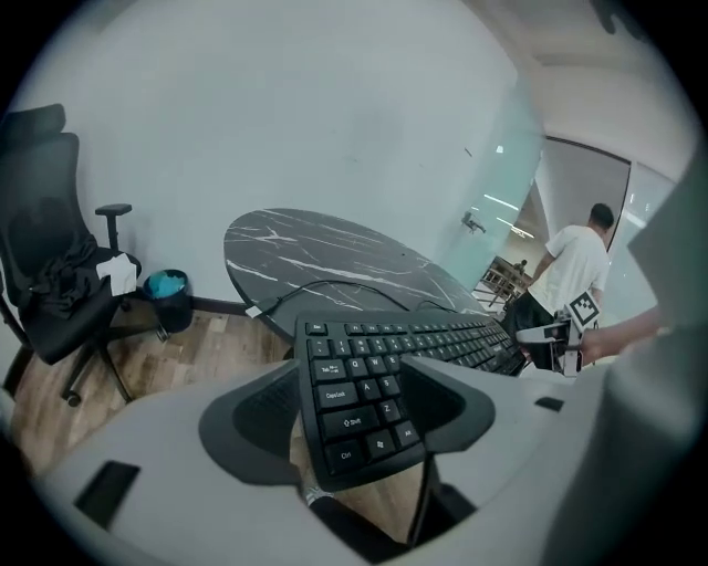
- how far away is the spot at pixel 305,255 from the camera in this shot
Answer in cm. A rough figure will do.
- 31 cm.
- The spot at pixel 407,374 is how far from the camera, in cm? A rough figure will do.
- 8 cm.
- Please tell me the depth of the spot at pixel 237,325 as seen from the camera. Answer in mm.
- 864 mm.
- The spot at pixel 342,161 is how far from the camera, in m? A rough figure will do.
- 0.66 m.
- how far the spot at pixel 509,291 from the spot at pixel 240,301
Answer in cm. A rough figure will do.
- 481 cm.
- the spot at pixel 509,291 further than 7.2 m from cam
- Nope.
